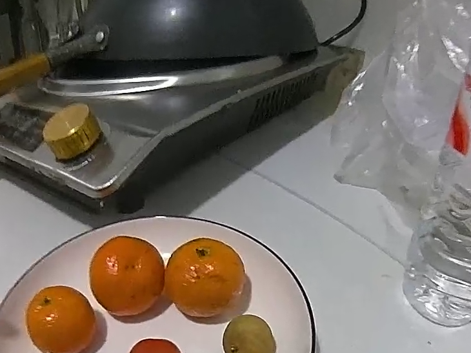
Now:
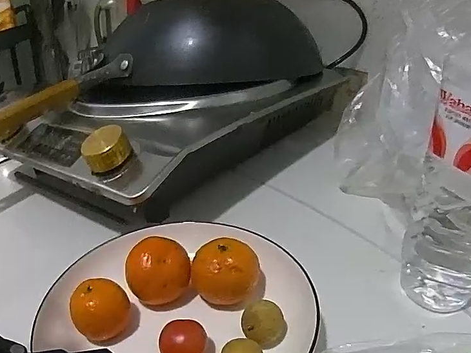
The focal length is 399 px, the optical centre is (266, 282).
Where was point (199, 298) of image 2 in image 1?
[174, 308]
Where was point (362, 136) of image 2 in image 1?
[362, 121]
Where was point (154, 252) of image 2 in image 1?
[122, 256]
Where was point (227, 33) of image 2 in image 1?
[214, 4]
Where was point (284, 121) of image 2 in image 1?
[275, 101]
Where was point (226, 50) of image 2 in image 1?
[212, 22]
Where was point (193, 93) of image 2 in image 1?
[175, 69]
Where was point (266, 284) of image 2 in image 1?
[252, 293]
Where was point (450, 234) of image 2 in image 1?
[466, 242]
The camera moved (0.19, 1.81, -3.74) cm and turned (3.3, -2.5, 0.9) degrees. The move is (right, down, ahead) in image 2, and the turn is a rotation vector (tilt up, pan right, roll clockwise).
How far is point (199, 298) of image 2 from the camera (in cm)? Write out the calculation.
Match in image 1: (174, 308)
Lens distortion: small
Without the rotation = (174, 308) rotated by (-3.3, 2.5, -0.9) degrees = (192, 332)
Disparity in y = 332 − 298 = 34 px
Pixels from centre = 332 − 282 = 50 px
Depth = (focal length × move down − pixels from centre × move ahead) / disparity = (399 × 1.81 − 50 × (-3.74)) / 34 = (722.19 − (-187)) / 34 = 909.19 / 34 = 26.7 cm
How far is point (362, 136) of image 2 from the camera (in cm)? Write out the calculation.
Match in image 1: (362, 121)
Lens distortion: too large to triangulate
Depth by eye ≈ 34.7 cm
